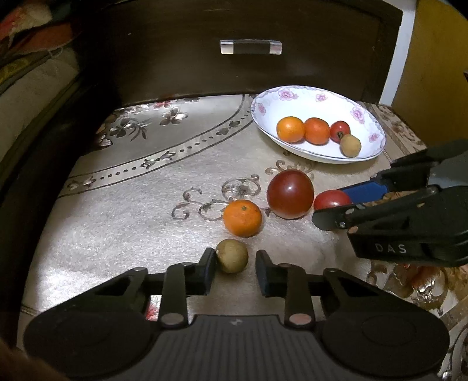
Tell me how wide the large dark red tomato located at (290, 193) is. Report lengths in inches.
Something like 1.6 inches.

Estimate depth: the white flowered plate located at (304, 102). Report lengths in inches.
The depth is 12.0 inches.

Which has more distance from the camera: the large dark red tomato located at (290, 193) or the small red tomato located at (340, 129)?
That would be the small red tomato.

